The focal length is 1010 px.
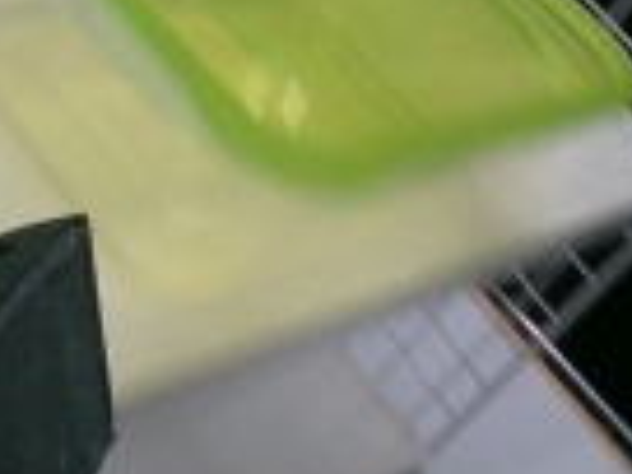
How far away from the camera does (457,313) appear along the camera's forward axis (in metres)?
0.60

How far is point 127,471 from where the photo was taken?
0.40 metres

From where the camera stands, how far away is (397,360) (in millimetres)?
544

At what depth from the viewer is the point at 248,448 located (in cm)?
43.3

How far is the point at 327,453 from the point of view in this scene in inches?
18.04

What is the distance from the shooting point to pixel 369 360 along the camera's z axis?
1.741ft

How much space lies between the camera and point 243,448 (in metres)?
0.43
